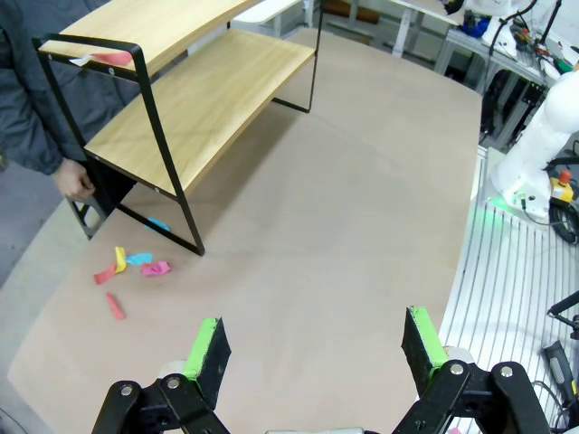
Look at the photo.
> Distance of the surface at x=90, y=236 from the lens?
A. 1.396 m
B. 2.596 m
A.
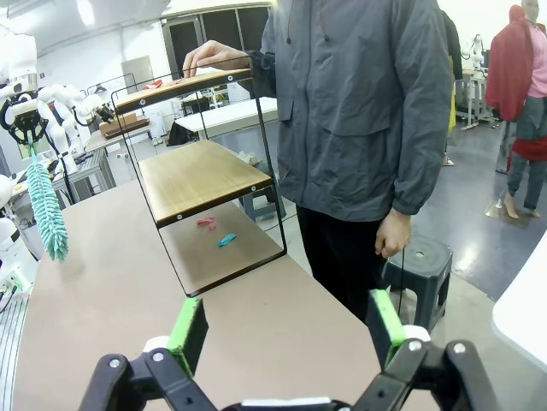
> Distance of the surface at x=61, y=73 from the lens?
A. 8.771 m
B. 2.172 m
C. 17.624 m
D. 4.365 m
D.
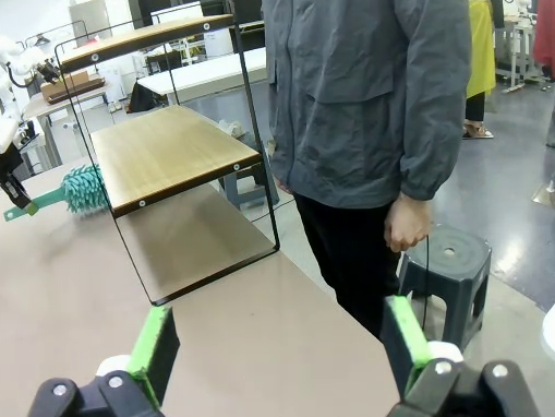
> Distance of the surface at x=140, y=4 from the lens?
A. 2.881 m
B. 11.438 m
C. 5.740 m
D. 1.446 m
C.
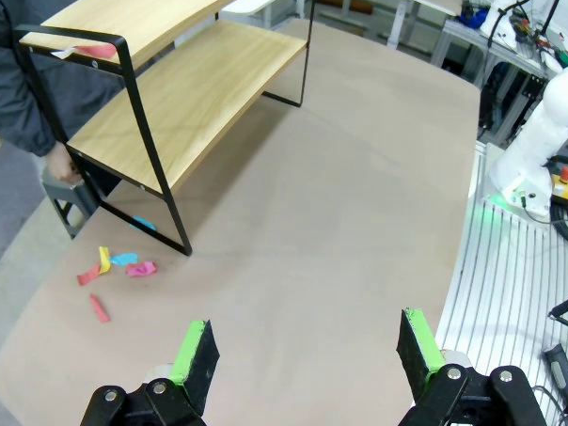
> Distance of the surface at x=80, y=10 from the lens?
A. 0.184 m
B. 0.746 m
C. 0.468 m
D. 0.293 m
D.
